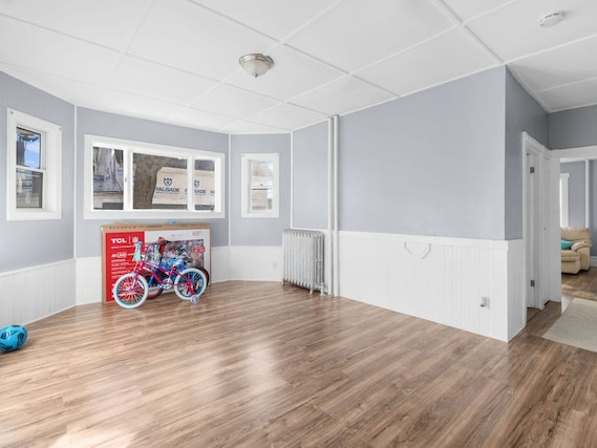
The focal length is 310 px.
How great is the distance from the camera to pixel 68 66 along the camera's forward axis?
9.94ft

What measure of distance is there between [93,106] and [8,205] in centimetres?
175

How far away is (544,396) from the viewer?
2.22 m

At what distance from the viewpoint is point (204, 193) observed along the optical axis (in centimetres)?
555

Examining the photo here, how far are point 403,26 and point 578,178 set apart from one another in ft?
25.0

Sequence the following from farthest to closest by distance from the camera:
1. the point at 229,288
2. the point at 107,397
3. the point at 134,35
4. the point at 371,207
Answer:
the point at 229,288
the point at 371,207
the point at 134,35
the point at 107,397

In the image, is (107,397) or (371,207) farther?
(371,207)

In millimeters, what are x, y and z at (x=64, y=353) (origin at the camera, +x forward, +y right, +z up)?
(2700, -2127, -1172)

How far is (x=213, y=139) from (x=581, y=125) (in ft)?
17.8

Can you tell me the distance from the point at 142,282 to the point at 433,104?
438 centimetres

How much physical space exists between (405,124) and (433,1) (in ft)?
5.95

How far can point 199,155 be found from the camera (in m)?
5.34

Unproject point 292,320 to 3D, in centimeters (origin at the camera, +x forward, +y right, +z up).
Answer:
(365, -8, -115)

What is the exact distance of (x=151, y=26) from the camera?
240 centimetres

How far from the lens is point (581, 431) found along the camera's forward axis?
187 cm

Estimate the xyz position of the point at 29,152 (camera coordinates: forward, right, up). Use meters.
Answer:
(3.61, -3.28, 0.87)

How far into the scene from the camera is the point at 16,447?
62.4 inches

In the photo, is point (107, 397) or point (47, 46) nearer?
point (107, 397)

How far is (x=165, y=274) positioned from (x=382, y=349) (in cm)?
321

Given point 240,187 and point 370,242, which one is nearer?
point 370,242

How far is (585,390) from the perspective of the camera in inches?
90.5

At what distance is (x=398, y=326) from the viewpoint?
11.5ft

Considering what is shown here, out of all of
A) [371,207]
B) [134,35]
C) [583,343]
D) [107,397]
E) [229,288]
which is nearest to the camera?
[107,397]
